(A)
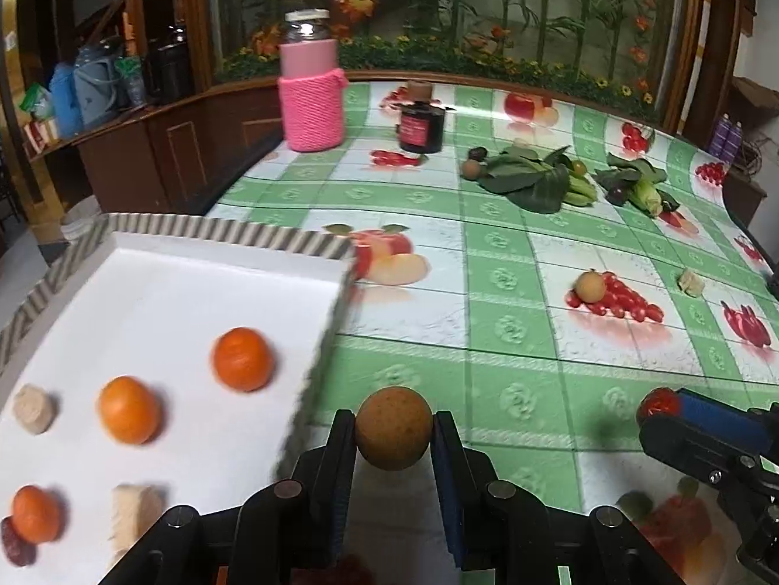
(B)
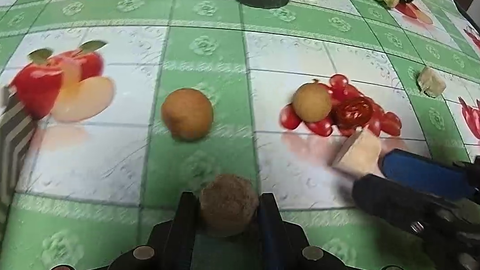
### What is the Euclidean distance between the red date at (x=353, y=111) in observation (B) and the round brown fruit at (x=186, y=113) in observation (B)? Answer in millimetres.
100 mm.

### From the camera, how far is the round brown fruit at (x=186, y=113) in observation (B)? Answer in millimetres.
135 mm.

